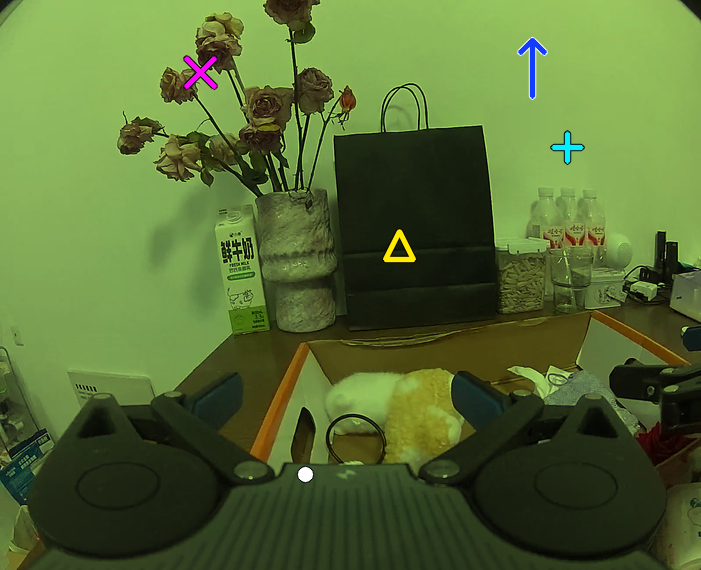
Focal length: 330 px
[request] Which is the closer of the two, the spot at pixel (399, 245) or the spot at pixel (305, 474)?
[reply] spot at pixel (305, 474)
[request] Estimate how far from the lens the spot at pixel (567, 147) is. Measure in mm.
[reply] 544
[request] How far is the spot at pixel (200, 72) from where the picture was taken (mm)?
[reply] 565
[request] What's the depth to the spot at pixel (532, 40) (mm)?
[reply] 484
